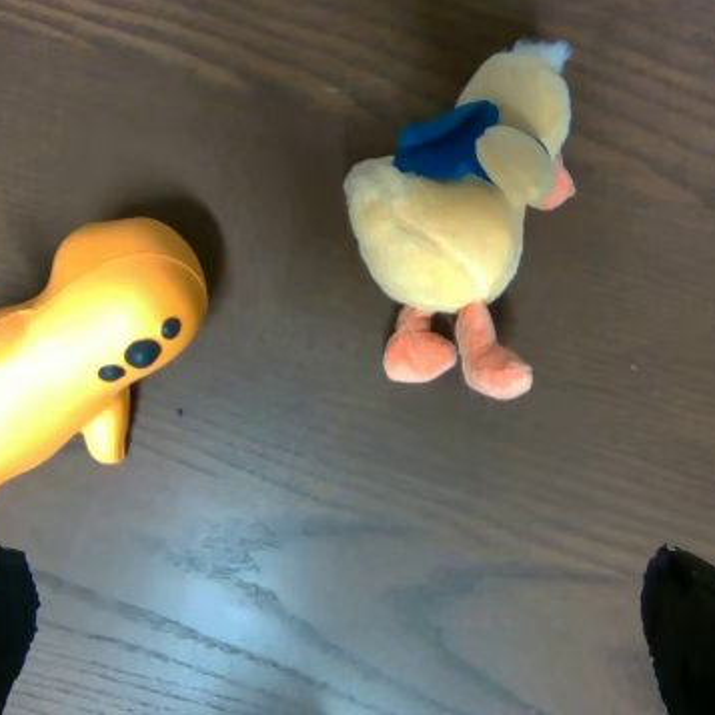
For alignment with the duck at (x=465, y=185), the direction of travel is right.
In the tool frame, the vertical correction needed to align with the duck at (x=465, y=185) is 2.1 cm up.
